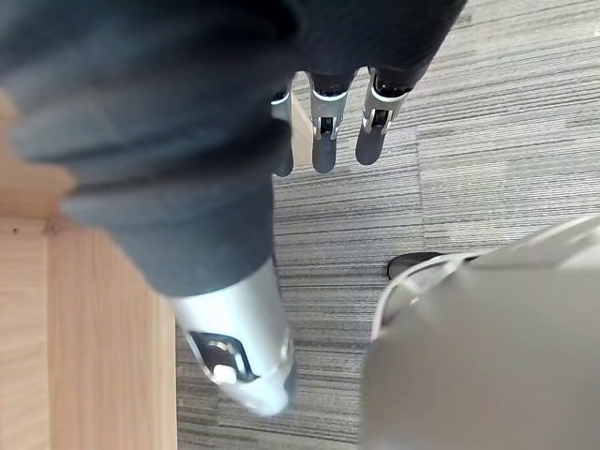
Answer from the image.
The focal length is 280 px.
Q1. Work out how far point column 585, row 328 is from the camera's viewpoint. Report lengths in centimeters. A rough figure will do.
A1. Close to 8 cm.

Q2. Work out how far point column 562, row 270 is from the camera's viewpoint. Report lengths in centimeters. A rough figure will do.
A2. Close to 10 cm.

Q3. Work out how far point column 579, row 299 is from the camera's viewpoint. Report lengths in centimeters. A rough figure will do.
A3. Close to 9 cm.

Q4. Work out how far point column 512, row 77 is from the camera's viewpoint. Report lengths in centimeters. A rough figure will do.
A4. Close to 51 cm.

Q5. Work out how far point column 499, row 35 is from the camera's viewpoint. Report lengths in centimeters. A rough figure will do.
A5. Close to 52 cm.

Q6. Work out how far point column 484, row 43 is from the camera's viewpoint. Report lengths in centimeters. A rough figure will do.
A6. Close to 53 cm.

